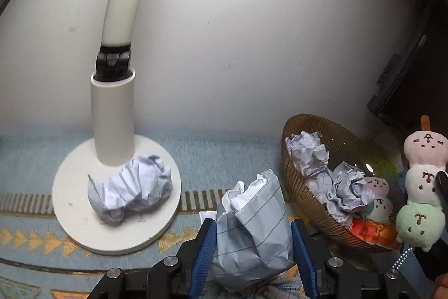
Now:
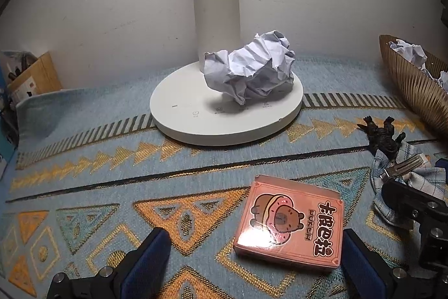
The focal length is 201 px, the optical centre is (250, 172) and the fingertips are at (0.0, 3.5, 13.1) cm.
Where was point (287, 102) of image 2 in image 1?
[160, 215]
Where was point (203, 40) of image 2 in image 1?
[98, 134]
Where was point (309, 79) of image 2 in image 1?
[197, 169]
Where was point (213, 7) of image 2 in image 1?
[106, 105]
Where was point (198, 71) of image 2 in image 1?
[95, 158]
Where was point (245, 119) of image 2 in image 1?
[121, 238]
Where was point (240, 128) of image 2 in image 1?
[117, 244]
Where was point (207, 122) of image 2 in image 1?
[93, 234]
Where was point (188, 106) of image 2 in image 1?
[81, 208]
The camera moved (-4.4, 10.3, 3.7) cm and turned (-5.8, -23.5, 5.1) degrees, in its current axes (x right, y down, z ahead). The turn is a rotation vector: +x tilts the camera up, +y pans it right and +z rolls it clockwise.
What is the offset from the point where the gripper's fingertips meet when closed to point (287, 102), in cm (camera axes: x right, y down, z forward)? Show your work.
Match in image 1: (160, 215)
Lens distortion: too large to triangulate
Depth: about 19.6 cm
Right of the camera: about 3.8 cm
Down from the camera: about -7.3 cm
From the fingertips = (right, down, depth) - fingertips = (3.8, -7.3, 19.6) - (0.0, 3.5, 13.1) = (3.8, -10.8, 6.5) cm
If I closed now, would that point be between the fingertips? no
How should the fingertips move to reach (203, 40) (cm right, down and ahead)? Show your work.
Match in image 1: (98, 134)
Lens distortion: too large to triangulate
Depth: about 19.3 cm
Right of the camera: about -5.5 cm
Down from the camera: about -15.3 cm
From the fingertips = (right, down, depth) - fingertips = (-5.5, -15.3, 19.3) - (0.0, 3.5, 13.1) = (-5.5, -18.8, 6.2) cm
If I closed now, would that point be between the fingertips? no
